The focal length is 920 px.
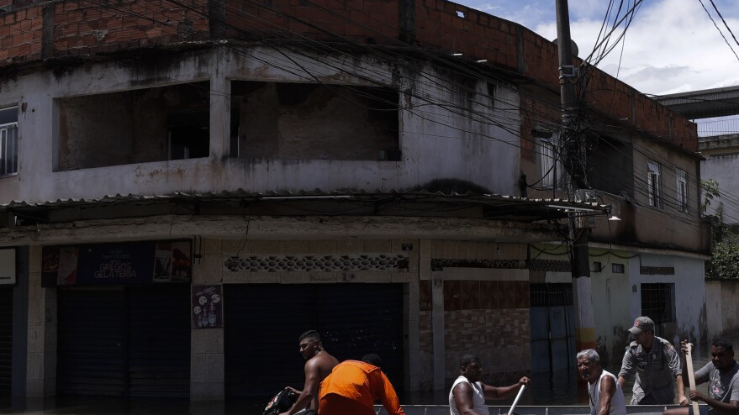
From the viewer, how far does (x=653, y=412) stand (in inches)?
399

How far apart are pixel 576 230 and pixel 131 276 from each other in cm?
754

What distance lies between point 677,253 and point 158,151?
1478cm

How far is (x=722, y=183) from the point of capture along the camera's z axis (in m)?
40.9

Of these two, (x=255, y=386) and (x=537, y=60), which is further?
(x=537, y=60)

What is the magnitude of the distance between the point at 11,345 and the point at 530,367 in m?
9.78

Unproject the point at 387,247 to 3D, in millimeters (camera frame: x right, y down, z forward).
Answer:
(312, 690, 16005)

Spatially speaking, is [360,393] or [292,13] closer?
[360,393]

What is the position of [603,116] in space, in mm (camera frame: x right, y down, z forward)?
(5413, -2113, 21075)

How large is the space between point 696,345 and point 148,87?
58.3 feet

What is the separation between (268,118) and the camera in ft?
55.1

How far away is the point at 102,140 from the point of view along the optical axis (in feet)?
56.8

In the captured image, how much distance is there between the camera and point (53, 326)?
1697 centimetres

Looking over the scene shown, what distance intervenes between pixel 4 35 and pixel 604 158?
14.0 m

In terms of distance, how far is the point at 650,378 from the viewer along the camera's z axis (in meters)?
10.3

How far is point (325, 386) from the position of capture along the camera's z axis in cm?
915

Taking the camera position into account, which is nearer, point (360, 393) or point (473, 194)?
point (360, 393)

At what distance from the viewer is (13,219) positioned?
53.2ft

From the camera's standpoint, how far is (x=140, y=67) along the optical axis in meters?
15.8

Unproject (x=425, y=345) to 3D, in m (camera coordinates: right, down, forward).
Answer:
(0.98, 2.39, 15.99)

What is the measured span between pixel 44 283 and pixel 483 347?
7958 millimetres

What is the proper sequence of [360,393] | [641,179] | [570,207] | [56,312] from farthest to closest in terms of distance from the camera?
1. [641,179]
2. [56,312]
3. [570,207]
4. [360,393]

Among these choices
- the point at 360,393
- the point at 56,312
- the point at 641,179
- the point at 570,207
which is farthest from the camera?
the point at 641,179
